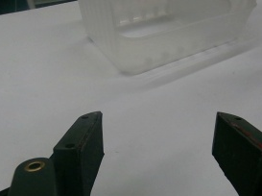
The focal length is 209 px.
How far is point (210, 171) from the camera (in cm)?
17.5
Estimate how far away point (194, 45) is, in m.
0.28
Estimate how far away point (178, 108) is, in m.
0.22
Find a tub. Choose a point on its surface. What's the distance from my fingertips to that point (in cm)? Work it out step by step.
Where the fingertips would meet: pixel (156, 129), depth ~ 11.4 cm
Tub: pixel (165, 34), depth ~ 23.2 cm
Forward = object depth - fingertip depth = 23.2 - 11.4 = 11.8 cm
Right of the fingertips ~ 2.1 cm
Down from the fingertips ~ -9.8 cm
Distance = sqrt(forward**2 + right**2 + down**2) = sqrt(11.8**2 + 2.1**2 + (-9.8)**2) = 15.5 cm
